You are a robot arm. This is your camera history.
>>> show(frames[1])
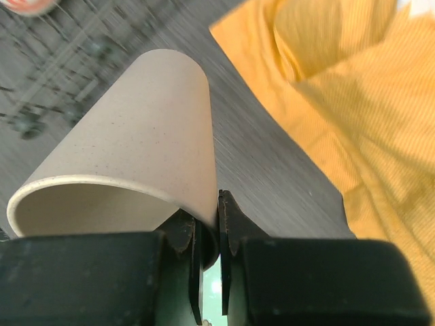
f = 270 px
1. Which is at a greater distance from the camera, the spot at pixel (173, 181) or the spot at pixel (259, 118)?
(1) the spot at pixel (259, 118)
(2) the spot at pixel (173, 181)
1
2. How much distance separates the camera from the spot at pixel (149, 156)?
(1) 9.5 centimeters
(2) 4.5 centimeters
1
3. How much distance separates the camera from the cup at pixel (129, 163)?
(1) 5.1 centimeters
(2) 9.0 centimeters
2
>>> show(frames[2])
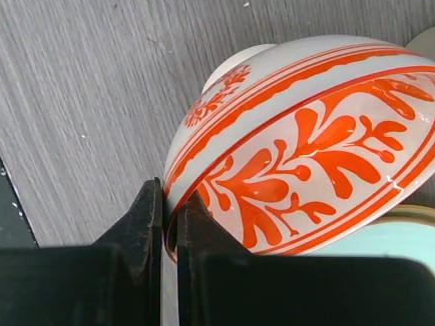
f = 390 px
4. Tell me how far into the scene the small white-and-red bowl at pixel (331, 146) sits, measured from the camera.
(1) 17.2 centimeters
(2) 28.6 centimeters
1
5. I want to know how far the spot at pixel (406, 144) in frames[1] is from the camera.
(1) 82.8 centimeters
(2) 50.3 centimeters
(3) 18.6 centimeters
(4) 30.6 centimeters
3
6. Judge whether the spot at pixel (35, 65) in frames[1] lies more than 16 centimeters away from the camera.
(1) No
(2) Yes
2
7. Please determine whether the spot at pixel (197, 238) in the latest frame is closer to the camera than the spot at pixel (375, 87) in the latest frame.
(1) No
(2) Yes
2
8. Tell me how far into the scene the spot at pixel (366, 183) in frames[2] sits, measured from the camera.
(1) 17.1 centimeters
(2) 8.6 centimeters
1
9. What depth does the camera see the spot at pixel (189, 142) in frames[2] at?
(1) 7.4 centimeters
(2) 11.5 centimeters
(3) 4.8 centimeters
2
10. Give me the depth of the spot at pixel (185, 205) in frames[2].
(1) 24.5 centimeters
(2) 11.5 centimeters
2
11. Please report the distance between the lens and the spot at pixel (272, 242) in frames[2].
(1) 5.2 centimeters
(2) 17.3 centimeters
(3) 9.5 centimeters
2
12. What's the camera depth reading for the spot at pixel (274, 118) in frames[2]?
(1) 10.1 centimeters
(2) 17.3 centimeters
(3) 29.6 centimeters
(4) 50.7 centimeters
1
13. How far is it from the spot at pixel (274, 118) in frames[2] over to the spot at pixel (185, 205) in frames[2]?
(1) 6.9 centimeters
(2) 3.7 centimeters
2
